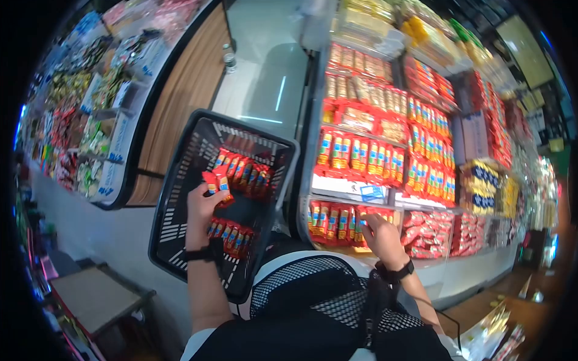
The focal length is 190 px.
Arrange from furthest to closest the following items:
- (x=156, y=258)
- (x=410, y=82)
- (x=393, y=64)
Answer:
(x=393, y=64) > (x=410, y=82) > (x=156, y=258)

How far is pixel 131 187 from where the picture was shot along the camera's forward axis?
594mm

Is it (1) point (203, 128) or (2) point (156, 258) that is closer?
(2) point (156, 258)

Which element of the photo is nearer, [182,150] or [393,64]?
[182,150]

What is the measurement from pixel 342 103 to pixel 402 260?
0.44m

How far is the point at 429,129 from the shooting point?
0.51 metres

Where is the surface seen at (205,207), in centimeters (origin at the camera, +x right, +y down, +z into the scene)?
(-18.7, 6.0, 38.5)

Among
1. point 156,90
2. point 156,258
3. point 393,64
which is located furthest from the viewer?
point 156,90

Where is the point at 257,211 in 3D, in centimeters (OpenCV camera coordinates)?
(-12.1, 11.8, 69.5)

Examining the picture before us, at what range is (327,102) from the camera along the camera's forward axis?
0.50 meters

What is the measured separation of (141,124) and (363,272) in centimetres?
93.4

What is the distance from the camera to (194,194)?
392 mm

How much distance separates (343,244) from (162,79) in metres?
1.01

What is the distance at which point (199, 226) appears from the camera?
361mm

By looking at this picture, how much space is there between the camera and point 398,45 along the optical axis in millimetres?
483

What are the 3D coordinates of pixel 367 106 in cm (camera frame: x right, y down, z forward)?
(23.0, -22.2, 49.3)

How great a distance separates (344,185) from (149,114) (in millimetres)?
847

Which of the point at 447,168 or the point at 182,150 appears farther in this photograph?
the point at 447,168

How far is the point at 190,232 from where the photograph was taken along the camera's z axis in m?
0.36

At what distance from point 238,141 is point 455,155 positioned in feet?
2.90

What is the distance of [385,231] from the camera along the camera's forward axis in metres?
0.35

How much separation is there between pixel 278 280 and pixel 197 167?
0.43m

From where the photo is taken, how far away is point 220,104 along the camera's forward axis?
133.2 centimetres
